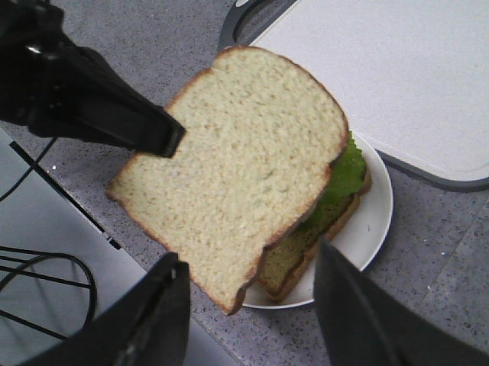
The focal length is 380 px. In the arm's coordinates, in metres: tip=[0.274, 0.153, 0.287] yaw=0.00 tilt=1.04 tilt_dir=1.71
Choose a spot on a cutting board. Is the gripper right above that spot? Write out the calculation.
Cutting board: at (403, 64)
Spot straight below the gripper: below the image
Gap right in the image: about 0.125 m
Gap up in the image: about 0.278 m
Image right, in the arm's axes = (cos(yaw), sin(yaw)) = (cos(0.00), sin(0.00)) = (1.000, 0.000)
Image up, in the arm's axes = (-sin(yaw), cos(yaw)) = (0.000, 1.000)
Move = gap right * image right + gap up * image up = 0.125 * (1.000, 0.000) + 0.278 * (0.000, 1.000) = (0.125, 0.278) m
Target = tip + move = (0.274, 0.153) + (0.125, 0.278) = (0.399, 0.431) m
Length of the move = sqrt(0.125^2 + 0.278^2) = 0.305 m
Lined up (within 0.02 m)? 0.305 >= 0.02, so no
